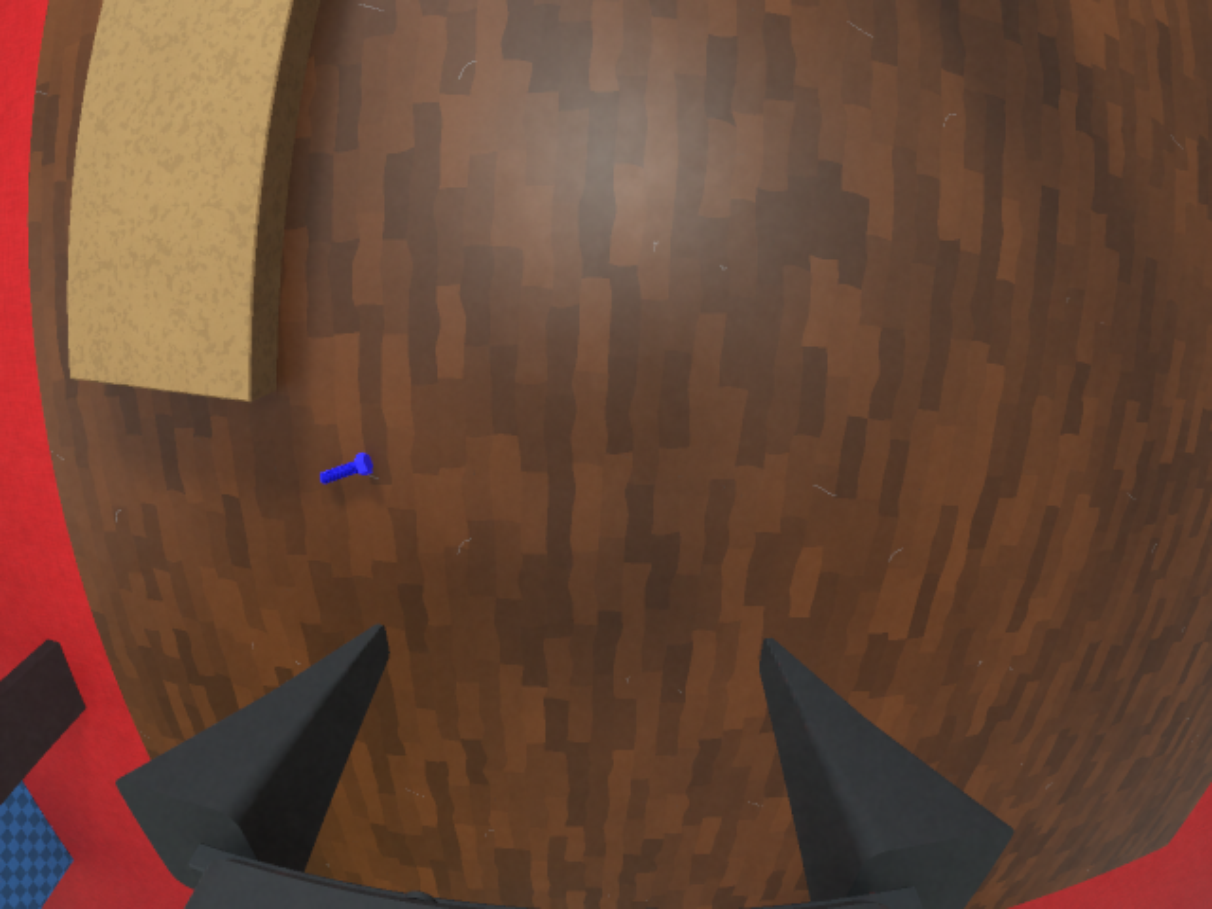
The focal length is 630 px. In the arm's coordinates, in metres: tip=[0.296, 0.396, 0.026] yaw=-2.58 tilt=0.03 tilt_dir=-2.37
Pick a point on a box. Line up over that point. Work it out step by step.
Box: at (184, 194)
Going straight down, the gripper lands at: (580, 513)
Offset right in the picture ≈ -0.148 m
Offset up in the picture ≈ 0.130 m
Picture right, in the arm's axes = (cos(yaw), sin(yaw)) = (cos(-2.58), sin(-2.58)) = (-0.846, -0.533)
Picture up, in the arm's axes = (-sin(yaw), cos(yaw)) = (0.533, -0.846)
Move = offset right · picture right + offset up · picture up = -0.148 · (-0.846, -0.533) + 0.130 · (0.533, -0.846) = (0.194, -0.031) m
Goal = tip + move = (0.296, 0.396) + (0.194, -0.031) = (0.490, 0.365) m
Length of the move = √(0.194² + (-0.031)²) = 0.196 m
Lined up before the move (within 0.02 m)? 0.196 ≥ 0.02, so no
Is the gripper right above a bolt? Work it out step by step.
Bolt: at (349, 468)
Going straight down, the gripper lands at: (580, 513)
Offset right in the picture ≈ -0.091 m
Offset up in the picture ≈ 0.019 m
Picture right, in the arm's axes = (cos(yaw), sin(yaw)) = (cos(-2.58), sin(-2.58)) = (-0.846, -0.533)
Picture up, in the arm's axes = (-sin(yaw), cos(yaw)) = (0.533, -0.846)
Move = offset right · picture right + offset up · picture up = -0.091 · (-0.846, -0.533) + 0.019 · (0.533, -0.846) = (0.087, 0.032) m
Goal = tip + move = (0.296, 0.396) + (0.087, 0.032) = (0.383, 0.428) m
Length of the move = √(0.087² + 0.032²) = 0.093 m
Lined up (within 0.02 m)? 0.093 ≥ 0.02, so no
